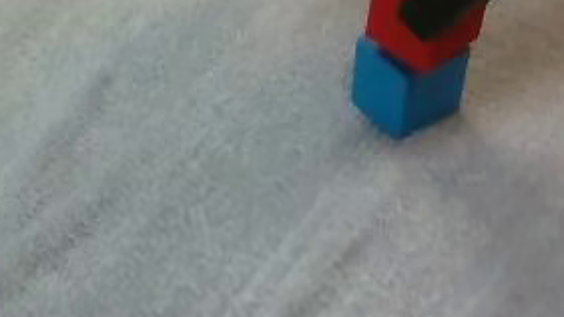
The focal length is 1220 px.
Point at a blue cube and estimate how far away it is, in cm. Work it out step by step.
Location: (396, 99)
Endpoints: (353, 83), (460, 100)
Apparent span = sqrt((460 - 353)^2 + (100 - 83)^2) = 108 px
Actual span ≈ 5.1 cm
Distance = focal length * actual span / apparent span = 1220 * 5.1 / 108 = 57.6 cm
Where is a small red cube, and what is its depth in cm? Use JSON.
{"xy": [424, 55], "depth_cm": 53.8}
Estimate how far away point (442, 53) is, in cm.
54.1
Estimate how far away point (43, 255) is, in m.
0.536
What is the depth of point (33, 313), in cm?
51.8
